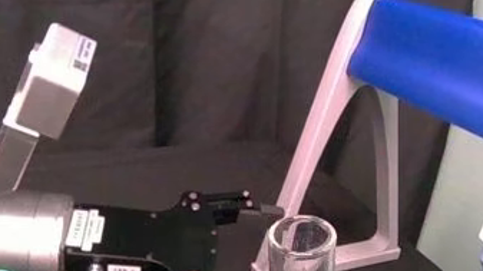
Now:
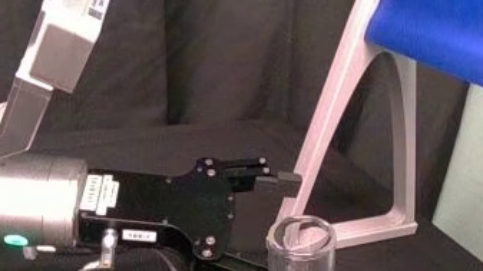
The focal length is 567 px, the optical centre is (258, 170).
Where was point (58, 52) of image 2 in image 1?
[44, 102]
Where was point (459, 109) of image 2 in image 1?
[443, 134]
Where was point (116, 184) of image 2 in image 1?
[102, 219]
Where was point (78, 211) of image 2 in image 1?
[63, 247]
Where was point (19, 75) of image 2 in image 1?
[6, 122]
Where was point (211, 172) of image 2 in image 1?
[195, 206]
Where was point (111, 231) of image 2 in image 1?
[96, 267]
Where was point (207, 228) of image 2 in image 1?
[190, 263]
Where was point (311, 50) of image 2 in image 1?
[299, 73]
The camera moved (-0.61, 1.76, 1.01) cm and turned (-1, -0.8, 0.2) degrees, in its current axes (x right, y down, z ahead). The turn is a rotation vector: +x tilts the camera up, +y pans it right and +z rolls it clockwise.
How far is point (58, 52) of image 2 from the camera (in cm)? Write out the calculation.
In image 1: (44, 102)
Lens distortion: small
With the camera's turn undone = (44, 102) rotated by (1, 0.8, -0.2) degrees = (52, 93)
Shift in y = 93 − 52 = 41 px
Pixels from centre = 93 − 170 = -77 px
Depth = (focal length × move down − pixels from centre × move ahead) ÷ shift = (567 × 1.76 − (-77) × 1.01) ÷ 41 = (997.92 − (-77.77)) ÷ 41 = 1075.69 ÷ 41 = 26.2 cm
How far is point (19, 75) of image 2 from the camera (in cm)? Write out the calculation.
In image 1: (6, 122)
Lens distortion: small
With the camera's turn undone = (6, 122) rotated by (1, 0.8, -0.2) degrees = (15, 113)
Shift in y = 113 − 75 = 38 px
Pixels from centre = 113 − 170 = -57 px
Depth = (focal length × move down − pixels from centre × move ahead) ÷ shift = (567 × 1.76 − (-57) × 1.01) ÷ 38 = (997.92 − (-57.57)) ÷ 38 = 1055.49 ÷ 38 = 27.8 cm
